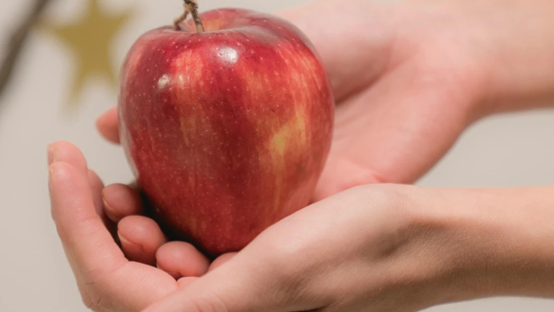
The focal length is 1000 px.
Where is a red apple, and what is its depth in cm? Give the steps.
Location: (225, 125)
Edge pixels: (218, 253), (230, 8)
Apparent size = sqrt((230 - 218)^2 + (253 - 8)^2) = 245 px
Physical size: about 7.6 cm
Depth = focal length * physical size / apparent size = 1000 * 7.6 / 245 = 31.0 cm
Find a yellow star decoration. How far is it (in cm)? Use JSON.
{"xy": [91, 40], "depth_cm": 49.2}
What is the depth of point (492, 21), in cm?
46.1
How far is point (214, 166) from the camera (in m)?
0.306
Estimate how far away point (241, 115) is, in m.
0.300
